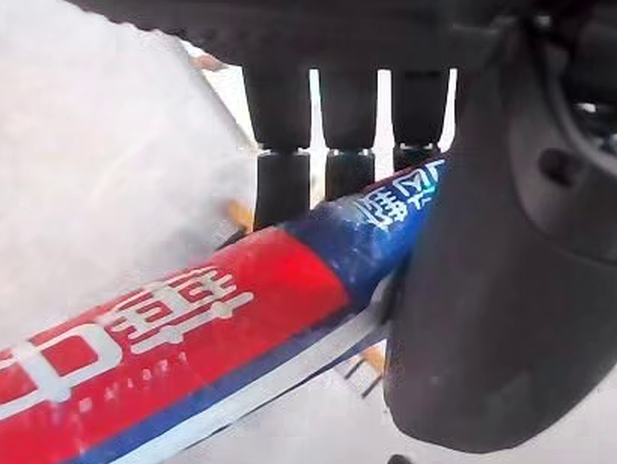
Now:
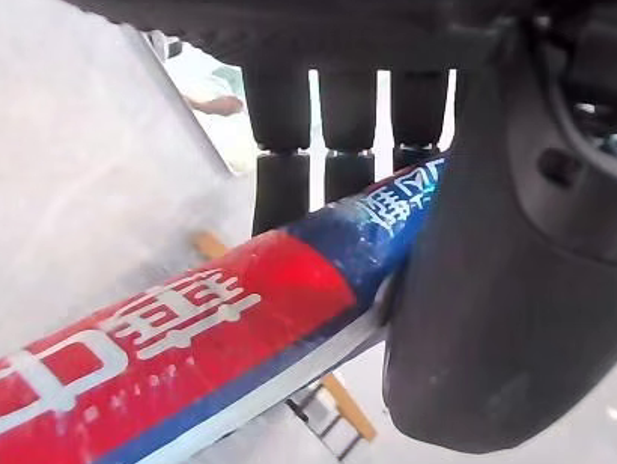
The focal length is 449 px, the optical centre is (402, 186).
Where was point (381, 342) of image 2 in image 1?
on the gripper
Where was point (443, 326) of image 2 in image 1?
on the gripper
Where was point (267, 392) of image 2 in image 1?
on the gripper
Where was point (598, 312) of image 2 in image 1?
on the gripper
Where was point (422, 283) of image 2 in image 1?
on the gripper
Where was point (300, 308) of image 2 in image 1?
on the gripper
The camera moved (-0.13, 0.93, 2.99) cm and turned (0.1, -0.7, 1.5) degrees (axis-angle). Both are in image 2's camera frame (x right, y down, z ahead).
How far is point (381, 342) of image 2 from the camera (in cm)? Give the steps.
Same point in image 1: it moves with the camera, so can't triangulate
Depth ≈ 8.2 cm
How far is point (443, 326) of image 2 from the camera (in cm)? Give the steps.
Same point in image 1: it moves with the camera, so can't triangulate
Depth ≈ 9.2 cm
